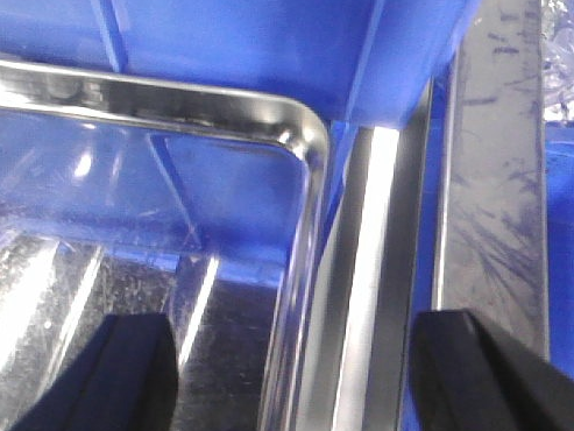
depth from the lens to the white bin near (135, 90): White bin not found.
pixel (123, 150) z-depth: 26.3 centimetres.
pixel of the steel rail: (486, 167)
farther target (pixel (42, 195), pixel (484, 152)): Pixel (42, 195).
